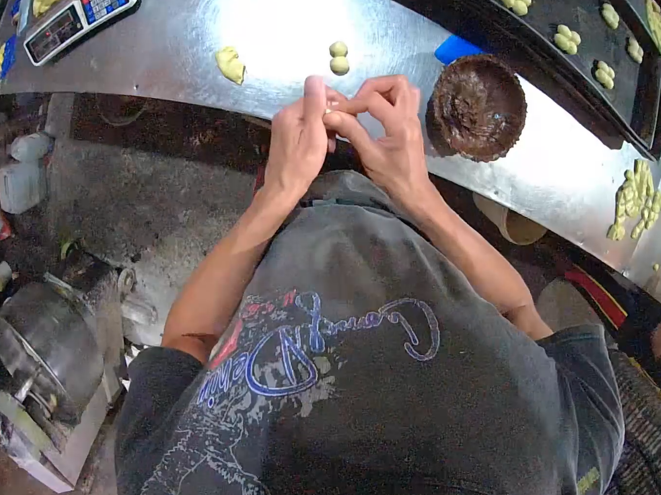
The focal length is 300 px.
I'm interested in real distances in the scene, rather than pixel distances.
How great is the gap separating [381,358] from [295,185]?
19.5 cm

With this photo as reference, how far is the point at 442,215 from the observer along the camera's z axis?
318 mm

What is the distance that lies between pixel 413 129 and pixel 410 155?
0.028 m

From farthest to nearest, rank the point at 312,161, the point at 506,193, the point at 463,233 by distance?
the point at 506,193, the point at 463,233, the point at 312,161

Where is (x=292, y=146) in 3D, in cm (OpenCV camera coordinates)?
(-3.8, -10.0, 28.1)

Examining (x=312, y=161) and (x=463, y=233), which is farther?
(x=463, y=233)

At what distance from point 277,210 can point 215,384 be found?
0.616 feet

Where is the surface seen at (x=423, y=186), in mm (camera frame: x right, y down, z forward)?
(100, -66, 307)

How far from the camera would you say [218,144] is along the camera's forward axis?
1275 mm

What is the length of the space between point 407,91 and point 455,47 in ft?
1.130

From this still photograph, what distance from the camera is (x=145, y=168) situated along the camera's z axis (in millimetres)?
1218

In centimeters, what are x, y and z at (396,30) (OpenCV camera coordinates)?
(12.0, -41.8, 45.1)

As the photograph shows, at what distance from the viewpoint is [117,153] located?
114.3cm

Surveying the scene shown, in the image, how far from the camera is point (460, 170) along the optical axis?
574 mm

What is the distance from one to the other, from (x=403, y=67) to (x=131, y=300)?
1.766m

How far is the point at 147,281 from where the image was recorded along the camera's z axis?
1.471m

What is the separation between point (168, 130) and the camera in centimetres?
116.5

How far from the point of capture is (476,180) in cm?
58.3

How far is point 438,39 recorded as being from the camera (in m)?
0.451

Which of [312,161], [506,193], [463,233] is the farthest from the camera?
[506,193]

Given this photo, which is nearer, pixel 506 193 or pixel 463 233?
pixel 463 233

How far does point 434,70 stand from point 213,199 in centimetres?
121.1
